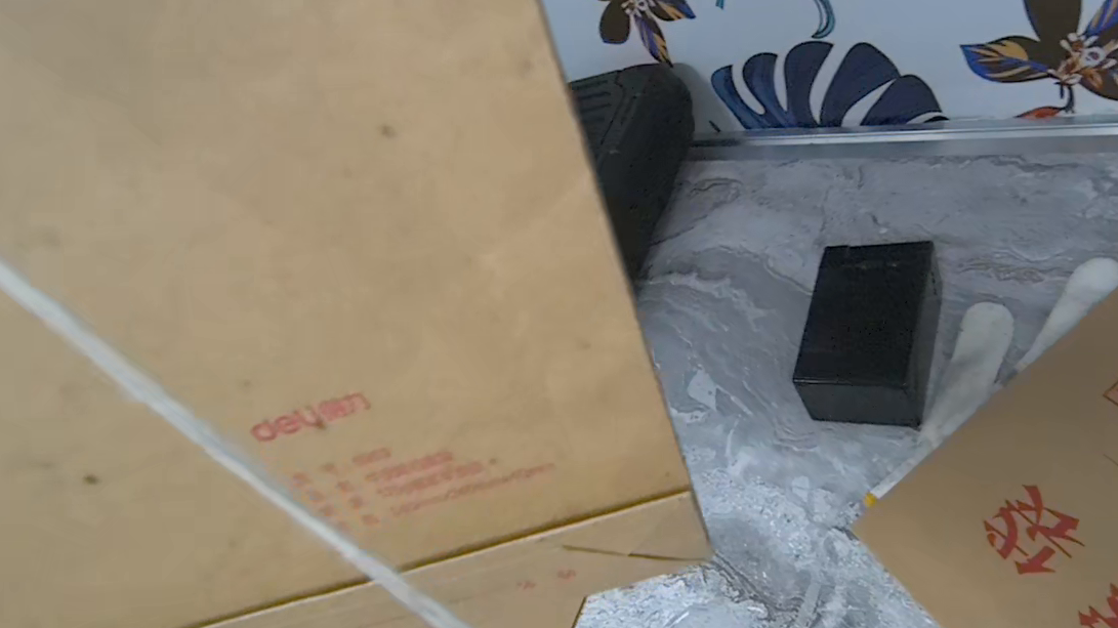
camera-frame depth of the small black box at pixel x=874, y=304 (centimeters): 42.2
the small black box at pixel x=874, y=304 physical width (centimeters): 7.6
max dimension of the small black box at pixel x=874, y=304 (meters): 0.107
